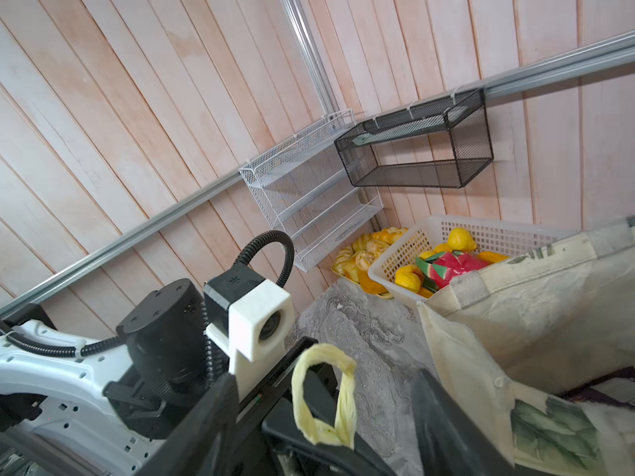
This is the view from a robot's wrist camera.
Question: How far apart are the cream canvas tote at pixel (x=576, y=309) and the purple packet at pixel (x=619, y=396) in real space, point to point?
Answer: 11.8 centimeters

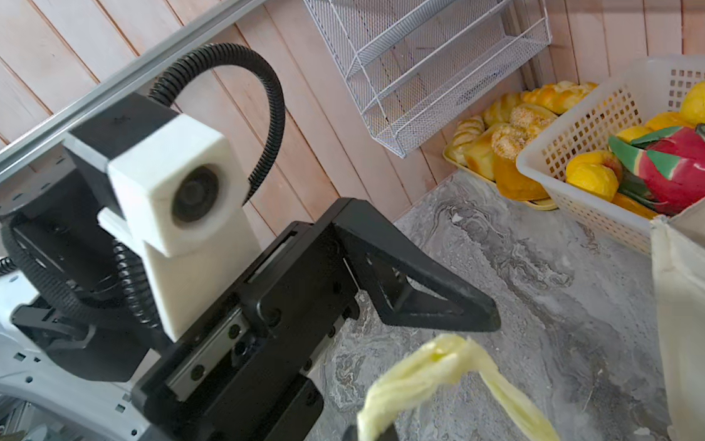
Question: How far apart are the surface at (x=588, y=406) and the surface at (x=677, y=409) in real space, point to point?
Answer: 10.9 centimeters

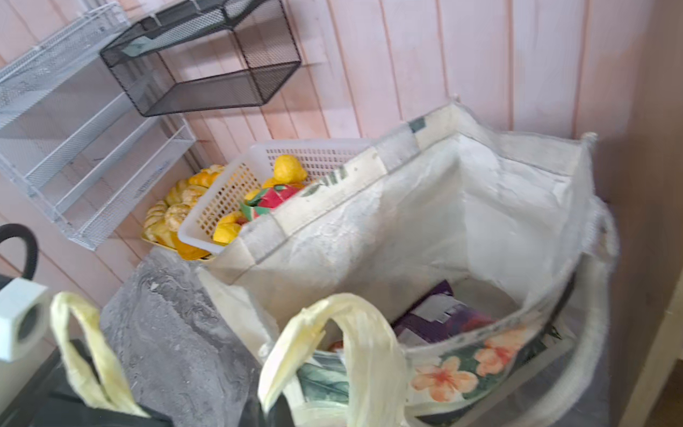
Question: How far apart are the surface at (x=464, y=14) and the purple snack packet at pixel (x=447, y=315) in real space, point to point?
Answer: 33.7 centimeters

